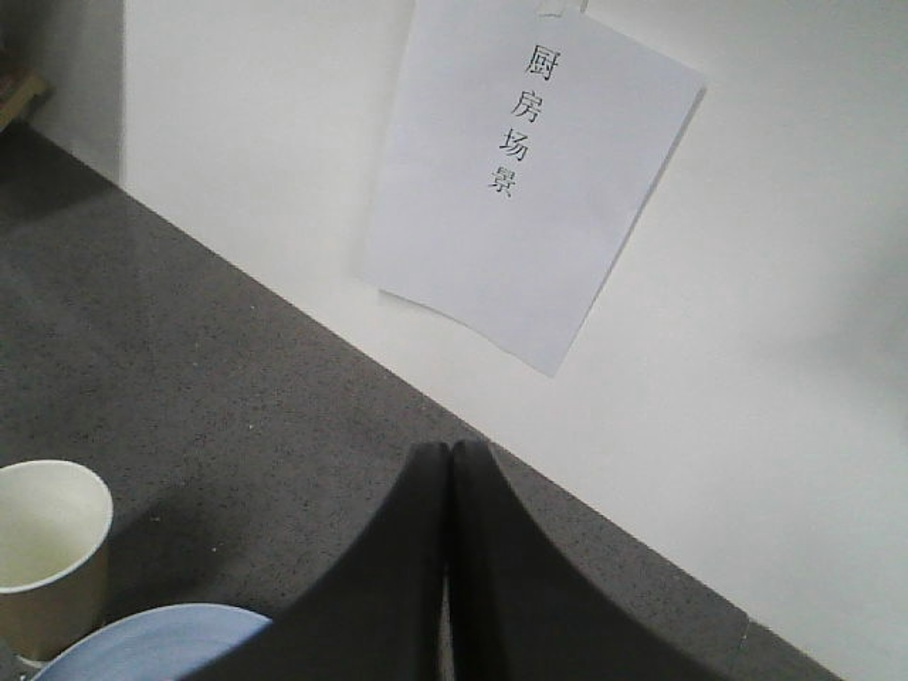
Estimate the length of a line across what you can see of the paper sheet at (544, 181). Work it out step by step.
True span ~ 21.3 cm
Edges: (395, 105), (631, 226)
Span in the image = sqrt((631 - 395)**2 + (226 - 105)**2) = 265 px
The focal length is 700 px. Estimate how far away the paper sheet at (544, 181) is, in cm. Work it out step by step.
Distance from the camera = focal length * true span / span in the image = 700 * 21.3 / 265 = 56.3 cm
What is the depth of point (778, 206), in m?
0.469
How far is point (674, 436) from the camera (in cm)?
59.2
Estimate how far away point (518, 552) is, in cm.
8.3
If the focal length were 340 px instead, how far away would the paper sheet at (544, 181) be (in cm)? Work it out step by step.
Distance from the camera = focal length * true span / span in the image = 340 * 21.3 / 265 = 27.3 cm
